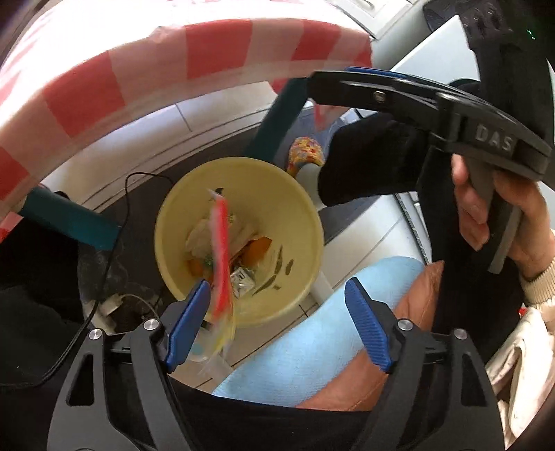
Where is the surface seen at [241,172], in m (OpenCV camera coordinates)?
(-0.051, -0.077, 0.301)

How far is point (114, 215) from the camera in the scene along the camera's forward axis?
41.1cm

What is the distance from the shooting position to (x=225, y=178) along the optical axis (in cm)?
31.4

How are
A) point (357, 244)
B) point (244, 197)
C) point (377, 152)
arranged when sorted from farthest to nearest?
1. point (357, 244)
2. point (244, 197)
3. point (377, 152)

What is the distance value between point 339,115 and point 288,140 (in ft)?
0.892

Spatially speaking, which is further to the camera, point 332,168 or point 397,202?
point 397,202

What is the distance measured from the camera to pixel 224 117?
1.815 feet

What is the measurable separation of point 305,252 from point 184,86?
0.264 metres

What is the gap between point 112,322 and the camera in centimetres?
33.8

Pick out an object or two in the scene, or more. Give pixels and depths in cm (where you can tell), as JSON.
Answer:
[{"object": "round pale-yellow plastic bin", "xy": [302, 195], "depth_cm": 29.4}, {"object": "small silver foil packet", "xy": [242, 281], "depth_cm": 36.6}, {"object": "blurred red-and-yellow plastic wrapper", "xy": [221, 256]}]

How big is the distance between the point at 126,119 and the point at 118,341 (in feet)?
0.540

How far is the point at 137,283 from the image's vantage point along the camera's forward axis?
0.404 meters

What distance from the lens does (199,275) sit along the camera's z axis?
0.427 m

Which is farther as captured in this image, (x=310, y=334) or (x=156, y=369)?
(x=310, y=334)

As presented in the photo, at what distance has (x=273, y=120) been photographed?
1.248 feet

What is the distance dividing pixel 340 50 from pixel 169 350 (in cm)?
30.1

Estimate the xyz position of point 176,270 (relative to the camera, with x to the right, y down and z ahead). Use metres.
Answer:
(-0.135, 0.060, 0.262)

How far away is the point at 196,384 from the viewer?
15.42 inches
